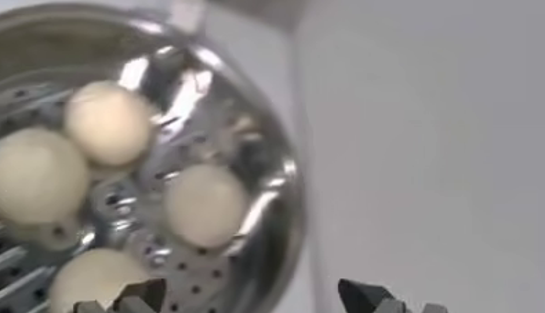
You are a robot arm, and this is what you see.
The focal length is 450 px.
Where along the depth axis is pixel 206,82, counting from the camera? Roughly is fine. 0.45 m
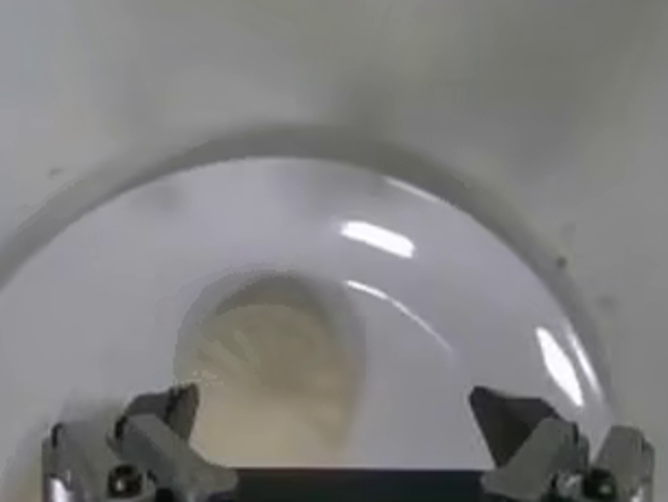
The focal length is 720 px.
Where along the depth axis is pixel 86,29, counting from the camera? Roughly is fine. 0.33 m
